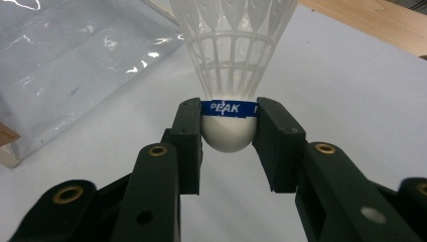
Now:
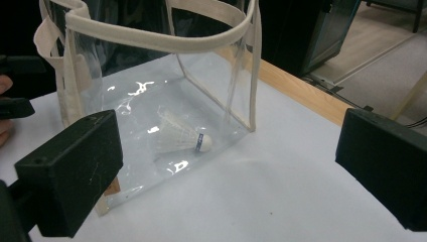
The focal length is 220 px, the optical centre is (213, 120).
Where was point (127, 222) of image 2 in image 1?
[45, 168]
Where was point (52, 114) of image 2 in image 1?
out of view
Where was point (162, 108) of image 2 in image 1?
[81, 25]
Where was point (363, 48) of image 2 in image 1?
out of view
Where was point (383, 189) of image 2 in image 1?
on the gripper
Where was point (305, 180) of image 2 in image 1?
[259, 84]
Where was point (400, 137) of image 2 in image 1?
on the gripper
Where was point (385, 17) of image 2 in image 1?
out of view
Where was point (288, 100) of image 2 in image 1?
out of view
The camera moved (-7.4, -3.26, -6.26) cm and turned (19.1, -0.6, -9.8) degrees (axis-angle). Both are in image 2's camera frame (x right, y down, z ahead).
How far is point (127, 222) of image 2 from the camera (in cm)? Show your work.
Match in image 1: (45, 168)
Lens distortion: small
Corrected for the turn = (45, 168) rotated by (-19.1, 0.6, 9.8) degrees = (16, 218)
Shift in x = 16 - 127 = -111 px
Pixels from centre = 16 - 213 = -197 px
Depth = (focal length · move right - pixels from centre · move ahead) / shift = (220 · (-7.4) - (-197) · (-6.26)) / (-111) = (-1628 - 1233.22) / (-111) = -2861.22 / (-111) = 25.8 cm
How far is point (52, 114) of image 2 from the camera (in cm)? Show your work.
Match in image 1: out of view, so can't triangulate
Depth ≈ 38.3 cm
